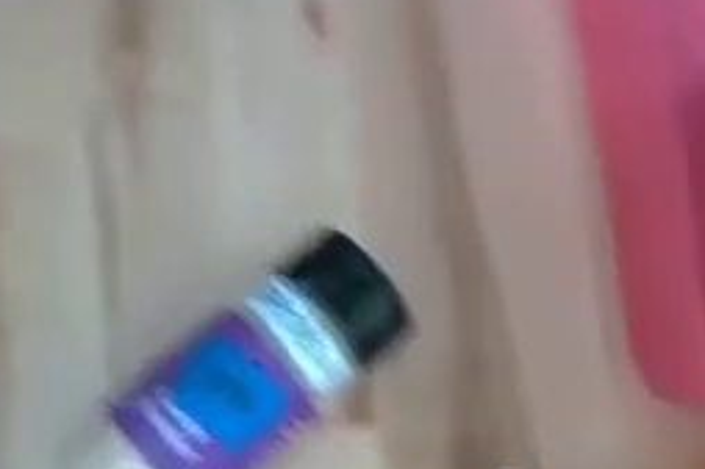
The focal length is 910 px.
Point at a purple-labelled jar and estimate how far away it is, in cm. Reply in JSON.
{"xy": [231, 395], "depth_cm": 26.4}
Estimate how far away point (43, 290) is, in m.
0.306
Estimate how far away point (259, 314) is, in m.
0.271
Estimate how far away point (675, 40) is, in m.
0.357
